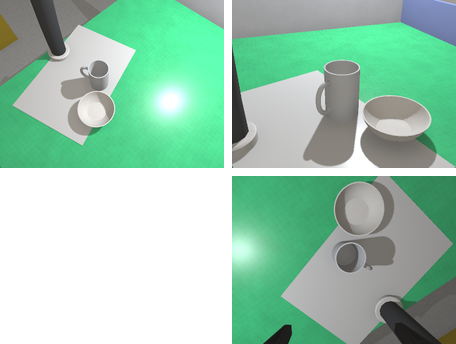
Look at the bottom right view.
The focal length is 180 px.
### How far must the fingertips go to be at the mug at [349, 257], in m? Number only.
0.384

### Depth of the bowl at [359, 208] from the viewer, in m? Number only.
0.485

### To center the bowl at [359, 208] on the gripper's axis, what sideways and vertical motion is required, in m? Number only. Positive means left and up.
[-0.069, 0.149]

